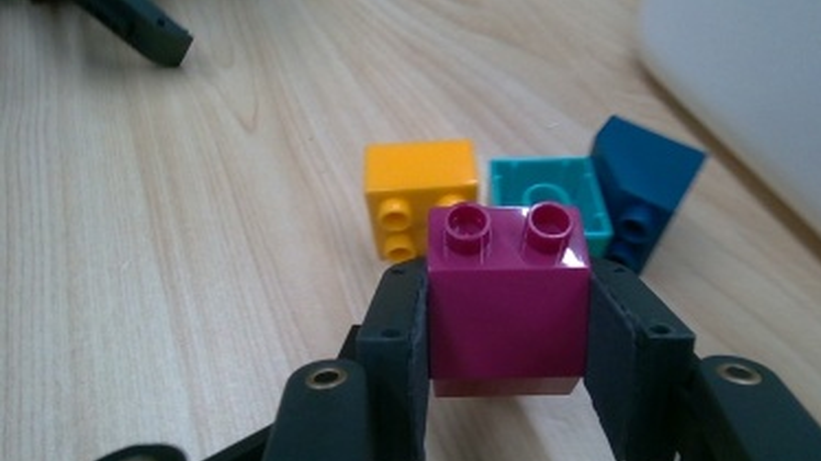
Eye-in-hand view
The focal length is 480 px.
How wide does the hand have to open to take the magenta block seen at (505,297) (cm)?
About 2.9 centimetres.
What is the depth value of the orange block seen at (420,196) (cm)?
About 13.3 centimetres.
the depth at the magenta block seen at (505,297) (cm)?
About 8.4 centimetres.
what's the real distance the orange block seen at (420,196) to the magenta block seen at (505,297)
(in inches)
About 2.3 inches.
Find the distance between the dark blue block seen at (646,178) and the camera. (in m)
About 0.133 metres.
